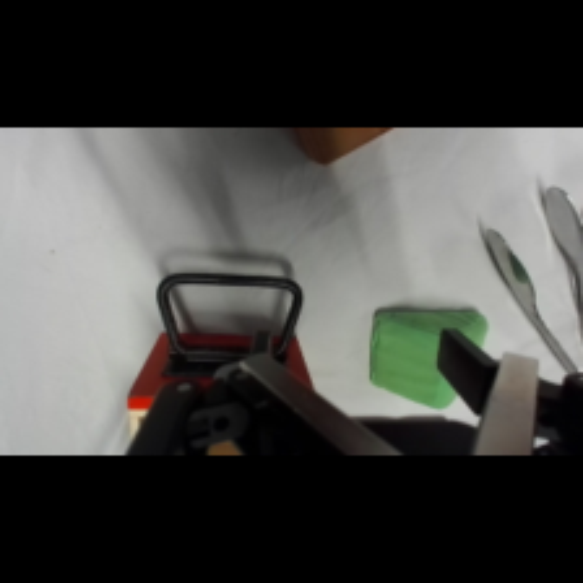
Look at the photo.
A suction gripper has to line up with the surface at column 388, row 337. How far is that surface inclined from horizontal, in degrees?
43 degrees.
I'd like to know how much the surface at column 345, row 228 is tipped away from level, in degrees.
0 degrees.
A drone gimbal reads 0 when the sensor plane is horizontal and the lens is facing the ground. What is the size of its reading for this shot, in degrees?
25 degrees.
